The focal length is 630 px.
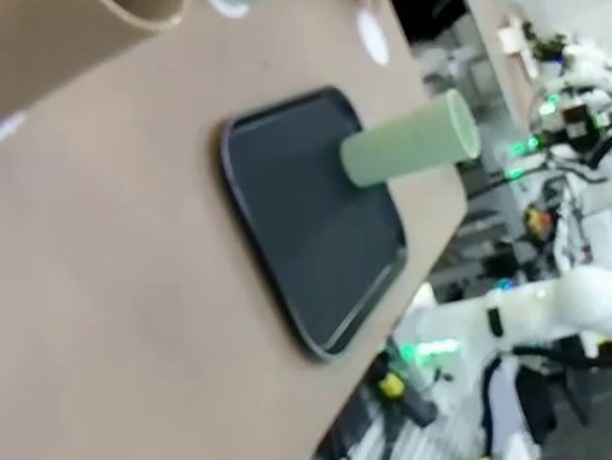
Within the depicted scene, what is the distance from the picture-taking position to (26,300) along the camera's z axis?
0.373 meters

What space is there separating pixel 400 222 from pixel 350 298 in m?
0.205

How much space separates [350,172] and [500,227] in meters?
2.170

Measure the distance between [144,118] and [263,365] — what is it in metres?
0.239

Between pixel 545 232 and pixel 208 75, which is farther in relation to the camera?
pixel 545 232

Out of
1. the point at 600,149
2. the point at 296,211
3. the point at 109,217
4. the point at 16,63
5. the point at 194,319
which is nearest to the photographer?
the point at 16,63

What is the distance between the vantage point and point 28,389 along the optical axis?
0.353 metres

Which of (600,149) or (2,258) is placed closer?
(2,258)

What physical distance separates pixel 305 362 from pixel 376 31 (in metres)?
0.680

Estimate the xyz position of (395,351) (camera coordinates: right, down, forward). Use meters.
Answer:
(0.150, 0.208, 1.054)

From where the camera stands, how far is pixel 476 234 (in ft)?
9.688

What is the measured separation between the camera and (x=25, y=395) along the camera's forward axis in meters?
0.350

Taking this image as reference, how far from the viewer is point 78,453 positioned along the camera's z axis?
0.368 m

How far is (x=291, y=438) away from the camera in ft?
1.820

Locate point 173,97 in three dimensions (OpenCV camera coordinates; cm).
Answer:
(-12.1, -11.9, 55.6)

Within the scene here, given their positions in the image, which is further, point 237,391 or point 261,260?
point 261,260

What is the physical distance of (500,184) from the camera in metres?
2.544

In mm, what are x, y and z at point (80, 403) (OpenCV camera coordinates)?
(-149, 109, 383)

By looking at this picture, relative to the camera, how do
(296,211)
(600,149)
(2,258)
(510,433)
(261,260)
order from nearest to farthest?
(2,258), (261,260), (296,211), (600,149), (510,433)

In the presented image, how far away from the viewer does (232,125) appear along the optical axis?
23.52 inches

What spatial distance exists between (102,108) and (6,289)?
174mm

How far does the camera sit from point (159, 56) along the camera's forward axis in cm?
55.2

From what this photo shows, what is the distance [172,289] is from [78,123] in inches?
5.78
